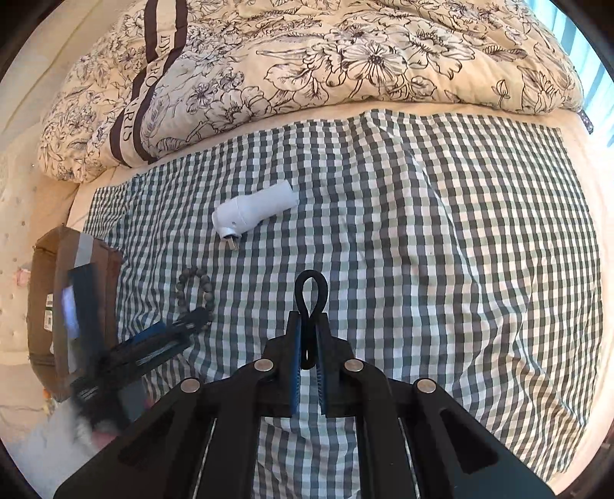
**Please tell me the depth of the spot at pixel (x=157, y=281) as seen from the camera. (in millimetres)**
289 mm

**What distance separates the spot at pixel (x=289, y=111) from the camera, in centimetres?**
28.7 cm

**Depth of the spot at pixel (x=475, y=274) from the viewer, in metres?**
0.177 m

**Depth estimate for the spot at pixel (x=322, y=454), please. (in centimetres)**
17.4 cm

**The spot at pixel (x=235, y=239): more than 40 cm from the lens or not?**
No

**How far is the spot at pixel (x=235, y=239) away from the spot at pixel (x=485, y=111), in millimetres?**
376 mm

